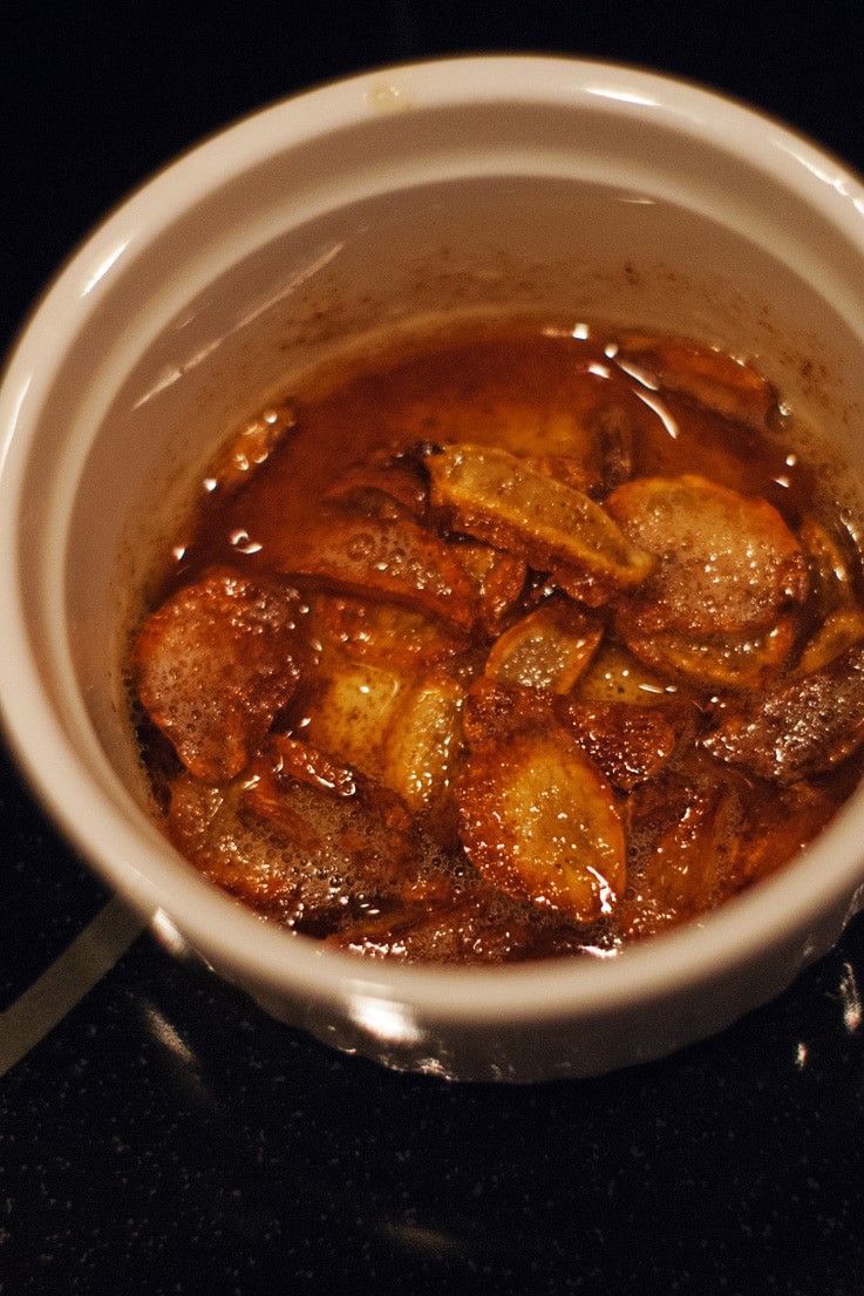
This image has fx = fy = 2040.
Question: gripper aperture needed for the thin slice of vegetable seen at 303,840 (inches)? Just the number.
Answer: 0.6

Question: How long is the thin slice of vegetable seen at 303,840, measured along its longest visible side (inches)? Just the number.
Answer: 1.0

